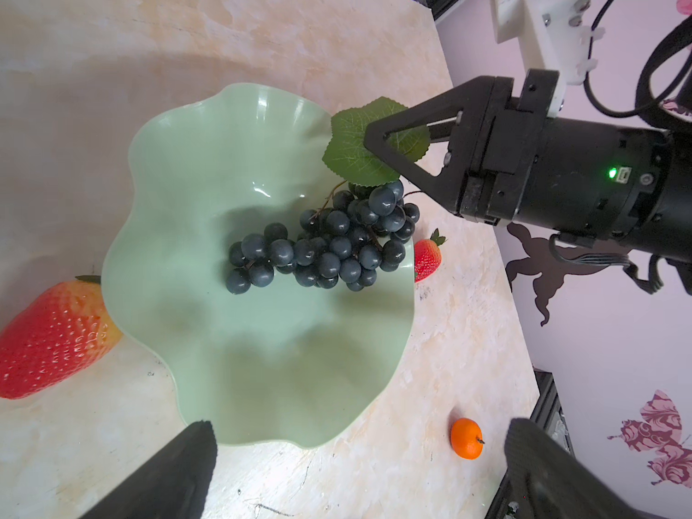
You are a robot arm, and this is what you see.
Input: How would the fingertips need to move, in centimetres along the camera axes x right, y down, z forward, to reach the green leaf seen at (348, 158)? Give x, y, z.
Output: (-0.6, -11.8, 12.0)
